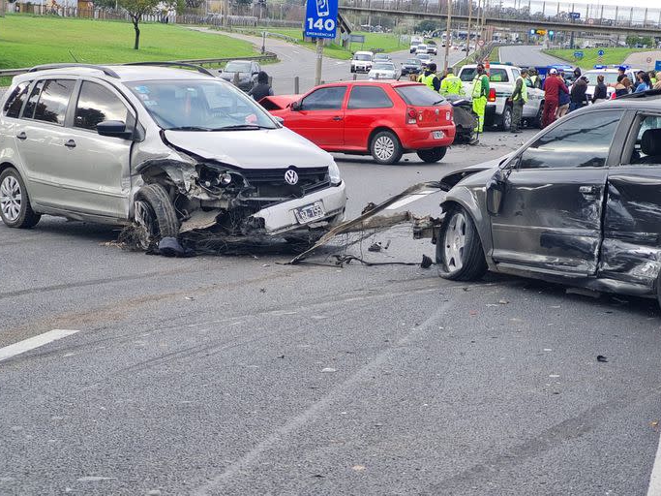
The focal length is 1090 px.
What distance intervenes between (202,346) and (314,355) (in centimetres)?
75

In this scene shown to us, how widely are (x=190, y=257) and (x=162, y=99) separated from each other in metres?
1.77

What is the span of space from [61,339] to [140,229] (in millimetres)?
3662

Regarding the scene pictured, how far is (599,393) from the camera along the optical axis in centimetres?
580

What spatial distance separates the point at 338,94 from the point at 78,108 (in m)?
10.6

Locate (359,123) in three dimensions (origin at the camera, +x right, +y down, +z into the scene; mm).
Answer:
(571, -2444, 21479)

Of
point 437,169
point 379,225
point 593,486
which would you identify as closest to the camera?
point 593,486

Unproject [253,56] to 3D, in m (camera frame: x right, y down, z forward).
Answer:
(-5.48, -13.53, 77.46)

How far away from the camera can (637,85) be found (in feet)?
106

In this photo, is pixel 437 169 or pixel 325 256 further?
pixel 437 169

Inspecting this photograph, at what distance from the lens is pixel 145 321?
25.3 ft

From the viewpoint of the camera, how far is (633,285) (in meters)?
7.60

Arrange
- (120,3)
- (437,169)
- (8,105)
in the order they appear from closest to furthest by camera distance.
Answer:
(8,105), (437,169), (120,3)

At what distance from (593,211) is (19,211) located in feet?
22.9

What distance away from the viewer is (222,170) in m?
10.2

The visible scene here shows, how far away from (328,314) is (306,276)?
5.48ft

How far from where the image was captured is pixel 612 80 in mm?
41575

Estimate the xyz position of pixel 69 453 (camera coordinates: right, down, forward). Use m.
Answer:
(-1.16, 0.91, 4.88)

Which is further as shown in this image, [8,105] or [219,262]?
[8,105]

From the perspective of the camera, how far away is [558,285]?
9.05 metres

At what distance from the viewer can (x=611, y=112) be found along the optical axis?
805 centimetres

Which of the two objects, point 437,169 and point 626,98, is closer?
point 626,98

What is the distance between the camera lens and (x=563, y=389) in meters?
5.89
